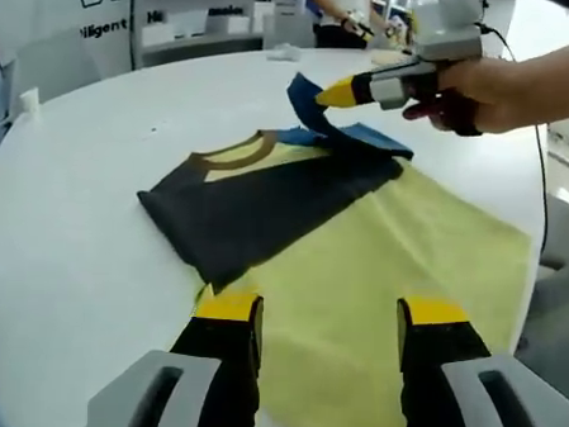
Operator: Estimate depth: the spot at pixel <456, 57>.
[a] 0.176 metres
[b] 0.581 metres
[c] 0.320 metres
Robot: a
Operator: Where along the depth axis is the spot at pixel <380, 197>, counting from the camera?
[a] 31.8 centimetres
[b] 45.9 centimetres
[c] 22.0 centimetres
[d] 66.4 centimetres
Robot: a
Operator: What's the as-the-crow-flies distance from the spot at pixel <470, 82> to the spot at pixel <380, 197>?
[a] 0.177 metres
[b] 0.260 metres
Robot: a
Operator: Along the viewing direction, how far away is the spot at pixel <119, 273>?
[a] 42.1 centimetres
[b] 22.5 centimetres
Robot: b
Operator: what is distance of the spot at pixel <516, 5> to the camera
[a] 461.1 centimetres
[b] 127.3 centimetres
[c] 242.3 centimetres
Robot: c
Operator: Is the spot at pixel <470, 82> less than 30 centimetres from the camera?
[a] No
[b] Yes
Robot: b
